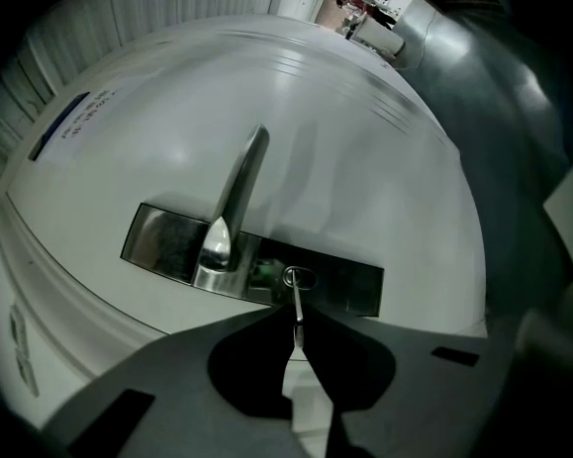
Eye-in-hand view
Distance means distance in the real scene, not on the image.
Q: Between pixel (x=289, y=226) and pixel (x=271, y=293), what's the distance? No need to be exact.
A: 3 inches
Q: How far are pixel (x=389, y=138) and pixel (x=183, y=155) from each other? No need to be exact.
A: 18 inches
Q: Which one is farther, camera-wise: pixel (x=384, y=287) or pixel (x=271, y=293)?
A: pixel (x=384, y=287)
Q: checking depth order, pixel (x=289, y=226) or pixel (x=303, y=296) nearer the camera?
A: pixel (x=303, y=296)
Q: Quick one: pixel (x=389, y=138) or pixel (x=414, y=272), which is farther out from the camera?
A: pixel (x=389, y=138)
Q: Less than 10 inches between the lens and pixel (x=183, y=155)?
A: yes
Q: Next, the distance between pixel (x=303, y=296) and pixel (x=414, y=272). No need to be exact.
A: 9 inches
